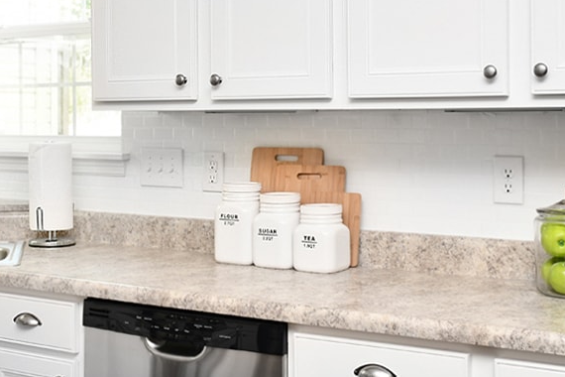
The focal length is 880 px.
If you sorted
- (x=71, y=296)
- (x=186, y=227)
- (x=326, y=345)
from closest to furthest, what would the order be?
1. (x=326, y=345)
2. (x=71, y=296)
3. (x=186, y=227)

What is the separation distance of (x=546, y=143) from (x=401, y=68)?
480 mm

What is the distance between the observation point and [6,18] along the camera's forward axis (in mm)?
3613

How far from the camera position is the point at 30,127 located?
11.6 feet

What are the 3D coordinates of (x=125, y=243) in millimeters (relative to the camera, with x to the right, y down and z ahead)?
(-559, 196, 3140)

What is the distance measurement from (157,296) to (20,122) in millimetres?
1574

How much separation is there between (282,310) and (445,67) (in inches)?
28.0

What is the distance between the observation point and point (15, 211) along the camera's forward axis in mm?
3238

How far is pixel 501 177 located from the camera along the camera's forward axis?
8.07 feet

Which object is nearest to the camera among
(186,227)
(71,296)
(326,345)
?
(326,345)

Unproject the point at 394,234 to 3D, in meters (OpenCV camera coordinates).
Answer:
(0.33, 0.14, 2.61)

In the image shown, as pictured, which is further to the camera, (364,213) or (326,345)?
(364,213)

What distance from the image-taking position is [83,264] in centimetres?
268

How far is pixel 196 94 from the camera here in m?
2.58

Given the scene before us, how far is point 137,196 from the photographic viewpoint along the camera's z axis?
10.3 feet

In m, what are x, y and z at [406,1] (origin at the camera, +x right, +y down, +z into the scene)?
(0.31, -0.47, 2.21)

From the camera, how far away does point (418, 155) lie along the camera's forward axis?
2.59 meters

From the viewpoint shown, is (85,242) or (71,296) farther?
(85,242)

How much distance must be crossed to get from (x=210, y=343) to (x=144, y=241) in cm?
97

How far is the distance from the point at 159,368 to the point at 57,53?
1.64 metres

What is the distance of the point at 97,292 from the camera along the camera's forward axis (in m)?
2.38

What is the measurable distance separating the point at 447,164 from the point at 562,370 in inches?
34.2
